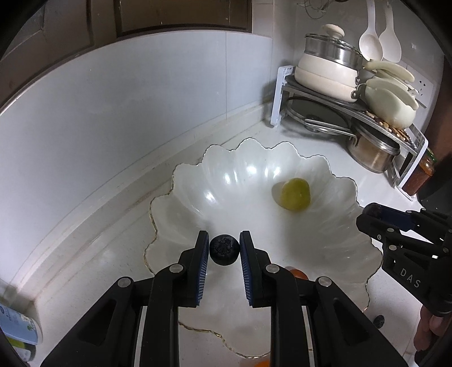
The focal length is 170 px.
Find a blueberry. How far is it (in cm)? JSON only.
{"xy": [224, 250], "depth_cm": 10.0}
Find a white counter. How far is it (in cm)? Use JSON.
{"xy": [119, 248], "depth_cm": 21.6}
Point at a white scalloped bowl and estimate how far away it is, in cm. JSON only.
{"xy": [181, 181], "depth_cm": 21.6}
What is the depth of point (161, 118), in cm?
24.1
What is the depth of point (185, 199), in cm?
21.6
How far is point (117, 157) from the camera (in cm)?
21.6
